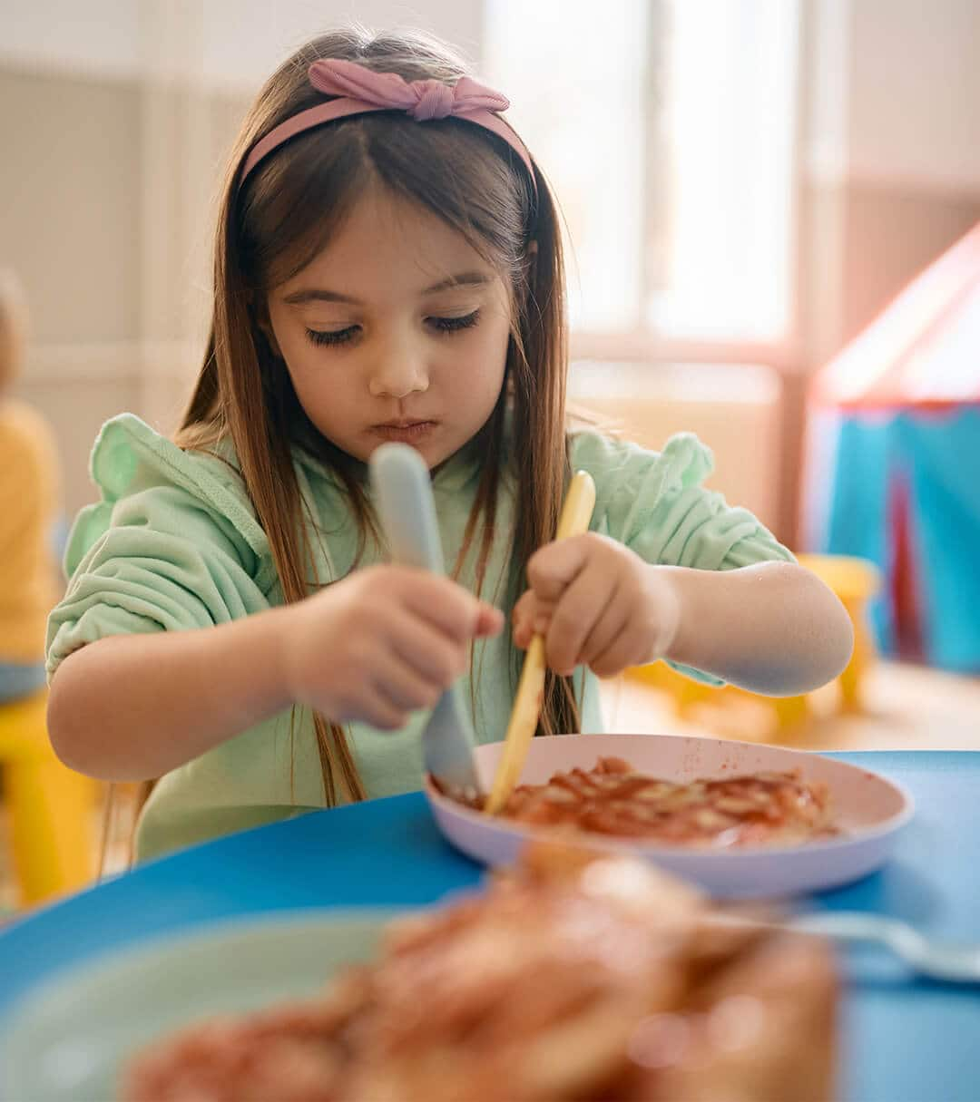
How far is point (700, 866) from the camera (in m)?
0.52
